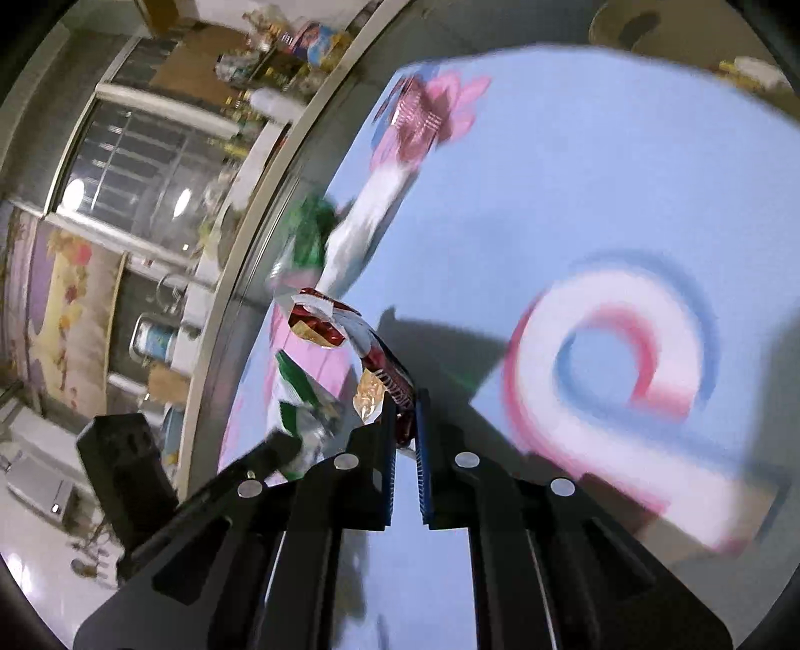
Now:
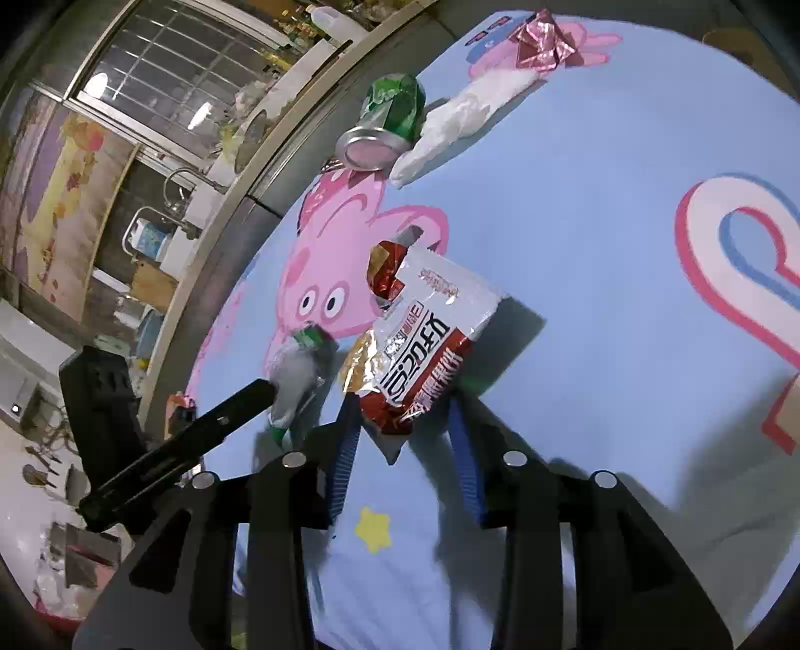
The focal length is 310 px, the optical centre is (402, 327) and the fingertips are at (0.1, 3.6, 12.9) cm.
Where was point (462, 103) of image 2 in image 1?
[348, 228]
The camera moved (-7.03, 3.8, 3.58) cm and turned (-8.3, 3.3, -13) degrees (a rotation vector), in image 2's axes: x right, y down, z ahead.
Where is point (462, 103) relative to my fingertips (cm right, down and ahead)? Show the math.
Same point in image 1: (348, 228)
Lens distortion: too large to triangulate
Estimated depth ≈ 16.0 cm
Right of the camera ≈ 3.9 cm
Down from the camera ≈ -14.6 cm
Offset = (right, down, depth) - fingertips = (3.9, -14.6, 16.0) - (0.1, 3.6, 12.9) = (3.8, -18.2, 3.1) cm
Would the fingertips close on that exact spot? no
